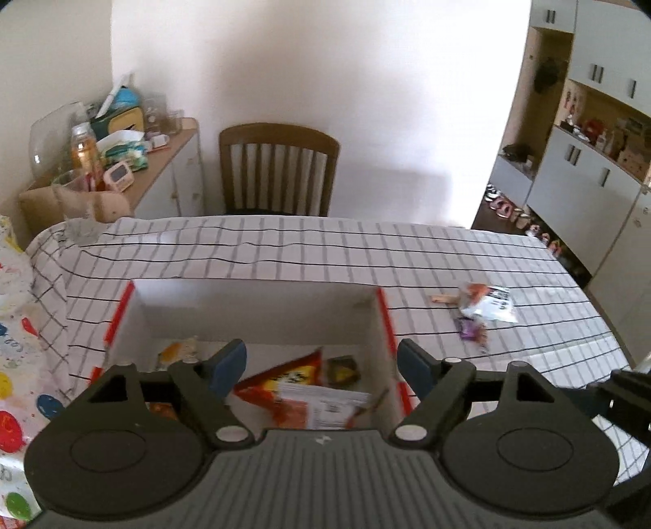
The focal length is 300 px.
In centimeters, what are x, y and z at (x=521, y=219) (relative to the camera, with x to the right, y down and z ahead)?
(169.9, -43.9, 216.6)

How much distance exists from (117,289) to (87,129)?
0.376 meters

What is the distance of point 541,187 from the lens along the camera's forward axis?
1.981m

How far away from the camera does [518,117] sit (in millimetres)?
2219

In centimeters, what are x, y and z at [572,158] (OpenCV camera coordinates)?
(188.1, -84.9, 158.4)

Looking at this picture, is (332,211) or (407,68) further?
(332,211)

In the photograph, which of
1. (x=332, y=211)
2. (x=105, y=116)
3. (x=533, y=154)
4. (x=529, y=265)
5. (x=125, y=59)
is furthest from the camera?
(x=533, y=154)

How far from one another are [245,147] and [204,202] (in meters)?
0.298

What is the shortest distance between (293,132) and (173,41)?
0.566m

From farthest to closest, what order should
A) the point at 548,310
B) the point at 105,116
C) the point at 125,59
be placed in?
1. the point at 125,59
2. the point at 105,116
3. the point at 548,310

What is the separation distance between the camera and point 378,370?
0.951 ft

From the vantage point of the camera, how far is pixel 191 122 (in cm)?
92.1

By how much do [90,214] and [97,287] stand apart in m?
0.174

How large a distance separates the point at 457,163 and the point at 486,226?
129.1 cm

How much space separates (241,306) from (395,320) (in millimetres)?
214

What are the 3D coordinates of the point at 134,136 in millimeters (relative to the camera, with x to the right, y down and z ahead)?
(-478, -343, 613)

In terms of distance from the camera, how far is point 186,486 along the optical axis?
41 millimetres

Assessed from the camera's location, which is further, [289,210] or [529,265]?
[289,210]

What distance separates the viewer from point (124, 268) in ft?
1.400

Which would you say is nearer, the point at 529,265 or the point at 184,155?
the point at 529,265

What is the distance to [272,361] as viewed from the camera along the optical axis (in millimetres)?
343

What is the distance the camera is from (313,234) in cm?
54.0

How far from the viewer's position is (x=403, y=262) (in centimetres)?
50.8
